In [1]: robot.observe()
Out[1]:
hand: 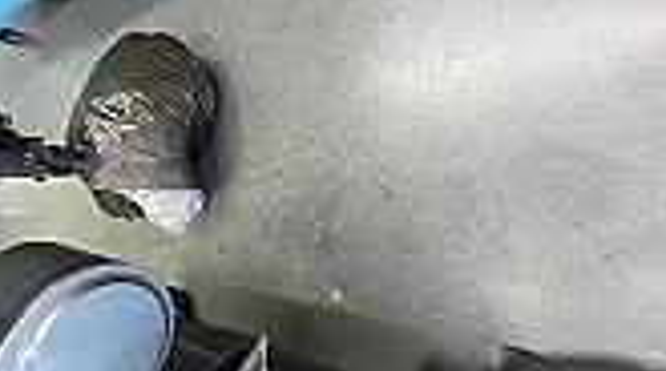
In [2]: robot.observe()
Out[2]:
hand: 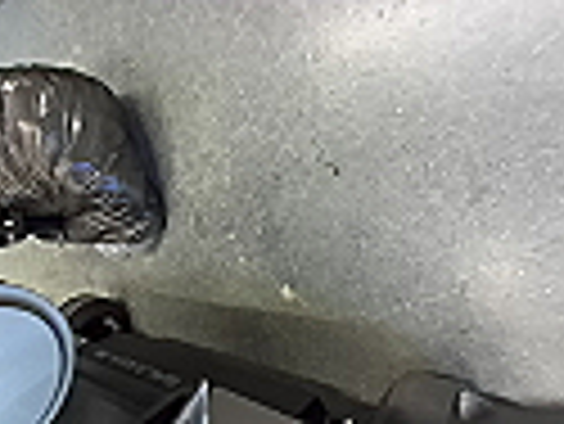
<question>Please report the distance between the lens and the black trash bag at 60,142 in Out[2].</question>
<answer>Roughly 54.5 centimetres from the viewpoint.</answer>
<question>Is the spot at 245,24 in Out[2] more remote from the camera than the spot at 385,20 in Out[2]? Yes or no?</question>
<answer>yes</answer>
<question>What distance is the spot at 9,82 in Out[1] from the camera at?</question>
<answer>Roughly 139.6 centimetres from the viewpoint.</answer>
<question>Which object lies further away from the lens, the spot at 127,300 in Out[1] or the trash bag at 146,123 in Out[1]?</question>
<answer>the trash bag at 146,123 in Out[1]</answer>
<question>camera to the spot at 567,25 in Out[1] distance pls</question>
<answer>Its depth is about 38.4 centimetres.</answer>
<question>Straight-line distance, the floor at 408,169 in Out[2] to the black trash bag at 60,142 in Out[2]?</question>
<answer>Somewhere around 44.8 centimetres.</answer>
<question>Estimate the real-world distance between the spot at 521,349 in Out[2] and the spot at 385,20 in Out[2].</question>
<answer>Roughly 34.7 centimetres.</answer>
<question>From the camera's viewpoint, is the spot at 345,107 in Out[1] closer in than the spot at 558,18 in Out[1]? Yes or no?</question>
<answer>no</answer>
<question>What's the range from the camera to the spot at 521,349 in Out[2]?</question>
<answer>I'd estimate 38.3 centimetres.</answer>
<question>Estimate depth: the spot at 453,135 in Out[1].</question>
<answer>It's about 44.8 centimetres away.</answer>
